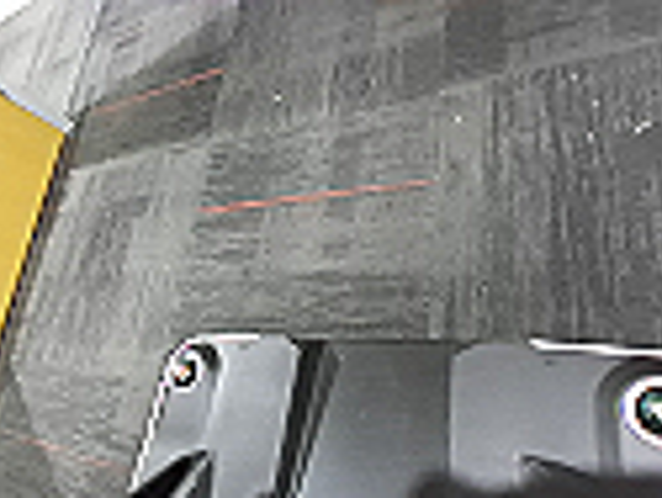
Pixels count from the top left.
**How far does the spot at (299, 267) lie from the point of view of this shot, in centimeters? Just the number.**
96.9

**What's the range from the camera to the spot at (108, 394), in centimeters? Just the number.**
110.0

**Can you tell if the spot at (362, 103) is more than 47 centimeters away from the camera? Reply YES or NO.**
YES

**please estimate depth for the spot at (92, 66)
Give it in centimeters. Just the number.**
172.5

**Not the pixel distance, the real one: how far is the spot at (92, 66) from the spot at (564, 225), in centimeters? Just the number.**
174.6

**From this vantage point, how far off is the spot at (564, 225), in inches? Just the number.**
29.9

